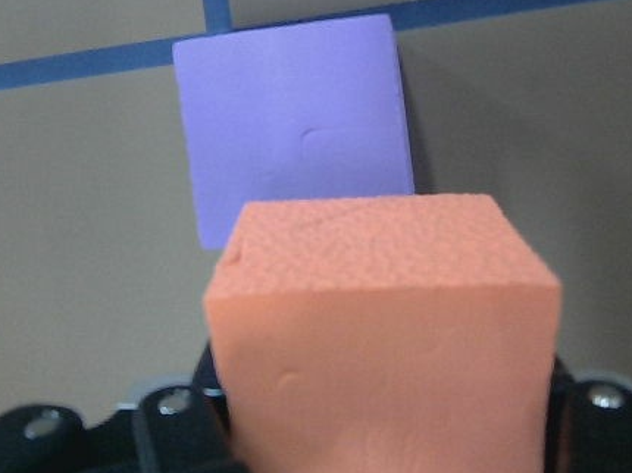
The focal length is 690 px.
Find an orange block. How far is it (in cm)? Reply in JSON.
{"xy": [384, 326], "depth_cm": 11.1}
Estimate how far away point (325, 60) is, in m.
0.186
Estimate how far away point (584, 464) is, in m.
0.087
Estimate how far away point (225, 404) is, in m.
0.109
